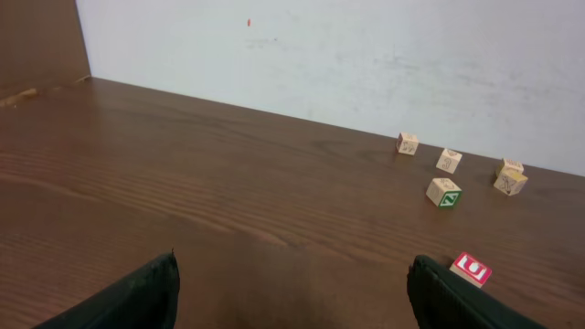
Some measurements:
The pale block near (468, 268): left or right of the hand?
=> right
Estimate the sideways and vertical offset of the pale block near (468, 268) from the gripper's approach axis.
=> right: 17.2 centimeters; down: 14.8 centimeters
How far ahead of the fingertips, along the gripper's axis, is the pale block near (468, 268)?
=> approx. 14.6 centimeters
